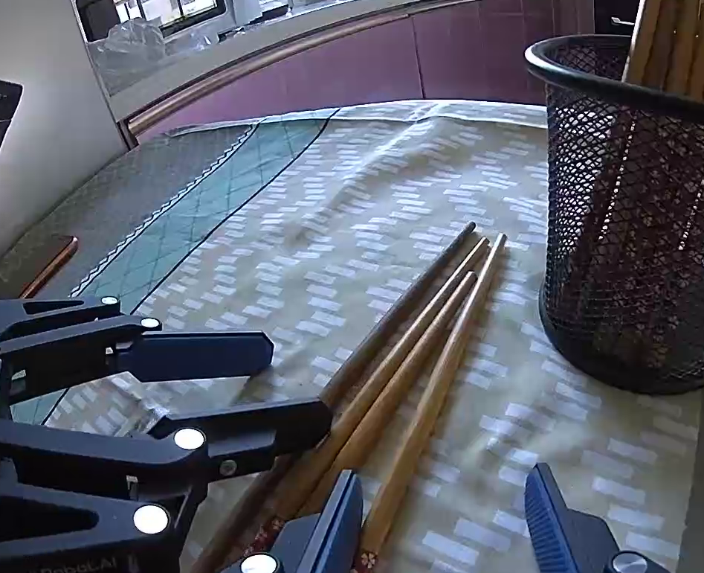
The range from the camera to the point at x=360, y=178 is 27.3 cm.
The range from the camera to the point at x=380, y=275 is 20.3 cm.
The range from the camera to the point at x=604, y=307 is 12.1 cm.
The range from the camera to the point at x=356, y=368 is 16.0 cm.
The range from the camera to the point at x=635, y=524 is 9.2 cm.
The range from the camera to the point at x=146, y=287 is 26.0 cm.
